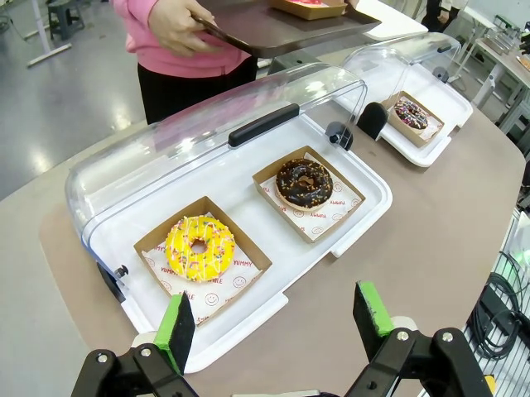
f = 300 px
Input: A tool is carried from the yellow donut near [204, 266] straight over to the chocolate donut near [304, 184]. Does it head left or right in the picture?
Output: Right
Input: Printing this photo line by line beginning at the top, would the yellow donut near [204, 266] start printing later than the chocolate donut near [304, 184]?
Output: Yes
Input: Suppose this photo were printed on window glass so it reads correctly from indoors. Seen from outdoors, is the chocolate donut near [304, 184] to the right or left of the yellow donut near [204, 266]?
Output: Left
